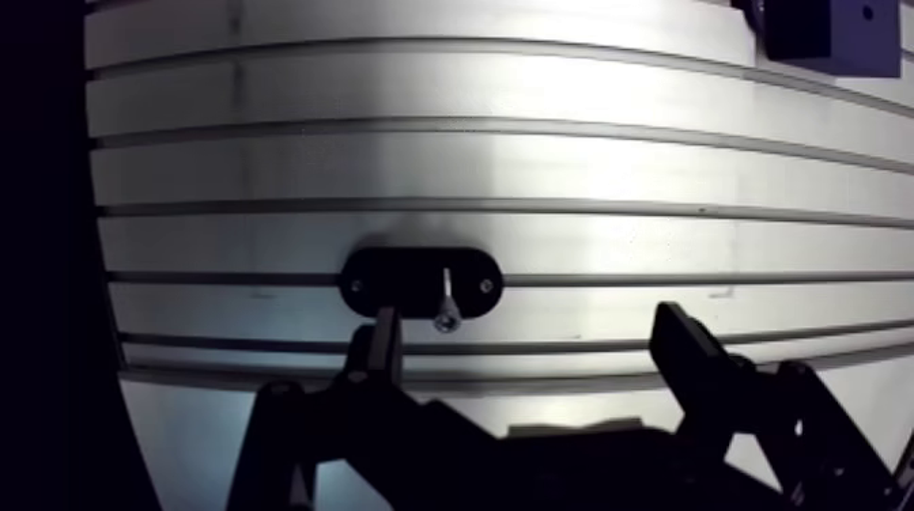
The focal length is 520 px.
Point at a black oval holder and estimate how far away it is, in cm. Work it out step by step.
Position in the image: (386, 279)
Endpoints: (336, 282), (505, 282)
Size in the image = 505 - 336 = 169 px
Actual size: about 10.7 cm
Distance = focal length * actual size / size in the image = 520 * 10.7 / 169 = 32.9 cm
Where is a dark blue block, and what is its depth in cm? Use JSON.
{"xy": [823, 30], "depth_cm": 22.9}
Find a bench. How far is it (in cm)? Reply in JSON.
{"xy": [544, 163], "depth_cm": 31.9}
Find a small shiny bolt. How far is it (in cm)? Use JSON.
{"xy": [446, 299], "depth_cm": 30.0}
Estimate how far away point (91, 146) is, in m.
0.31
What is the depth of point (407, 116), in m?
0.31
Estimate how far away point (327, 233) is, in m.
0.33
